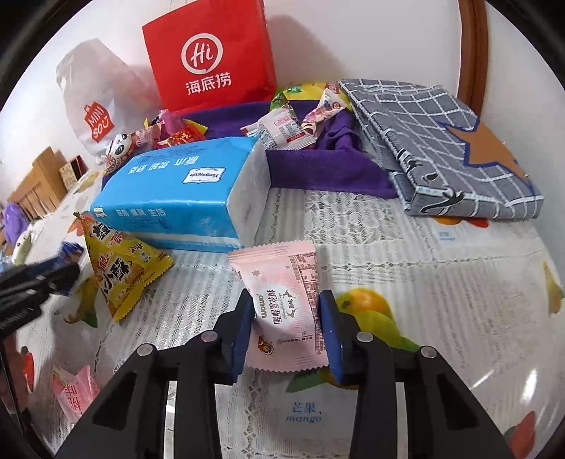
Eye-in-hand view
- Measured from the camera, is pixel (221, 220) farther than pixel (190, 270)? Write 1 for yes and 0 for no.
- 0
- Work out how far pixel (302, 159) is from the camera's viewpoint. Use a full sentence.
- Pixel (302, 159) appears at a camera distance of 0.182 m.
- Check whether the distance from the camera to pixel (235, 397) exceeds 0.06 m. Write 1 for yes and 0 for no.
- 1
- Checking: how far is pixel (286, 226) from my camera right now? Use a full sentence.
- From where the picture was taken, pixel (286, 226) is about 0.173 m away.
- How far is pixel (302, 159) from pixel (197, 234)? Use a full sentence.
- A string stretched from pixel (302, 159) to pixel (197, 234) would measure 0.109 m.
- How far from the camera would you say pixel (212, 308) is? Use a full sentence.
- Relative to the camera, pixel (212, 308) sits at a depth of 0.132 m.
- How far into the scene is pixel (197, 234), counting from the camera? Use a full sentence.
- From the lens, pixel (197, 234) is about 0.140 m away.
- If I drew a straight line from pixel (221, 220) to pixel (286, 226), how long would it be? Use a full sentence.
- The straight-line distance between pixel (221, 220) and pixel (286, 226) is 0.062 m.
